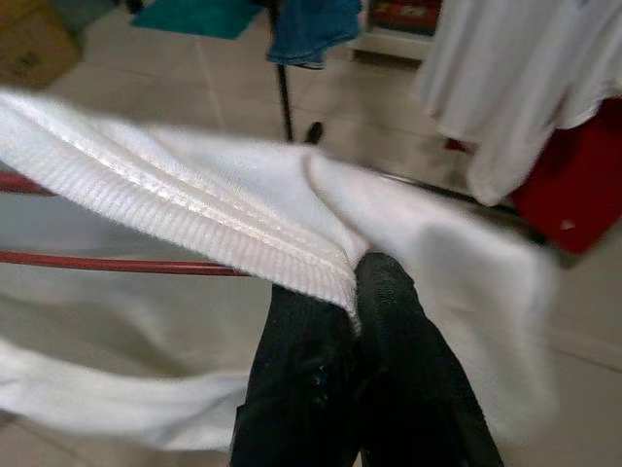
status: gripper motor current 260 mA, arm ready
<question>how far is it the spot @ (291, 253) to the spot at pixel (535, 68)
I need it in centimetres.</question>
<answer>Around 61.6 centimeters.</answer>
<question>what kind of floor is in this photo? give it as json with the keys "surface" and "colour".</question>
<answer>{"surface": "tiled floor", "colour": "beige"}</answer>
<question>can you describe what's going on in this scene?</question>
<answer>a dark gripper is pinching the ribbed edge of a white piece of fabric, which is partly blurred. more clothes hang in the background, including white, red and denim-blue ones, above a tiled floor.</answer>
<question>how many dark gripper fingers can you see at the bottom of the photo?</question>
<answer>there are two dark gripper fingers.</answer>
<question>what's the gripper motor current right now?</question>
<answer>260 mA</answer>
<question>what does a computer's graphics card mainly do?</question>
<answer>renders images for the display</answer>
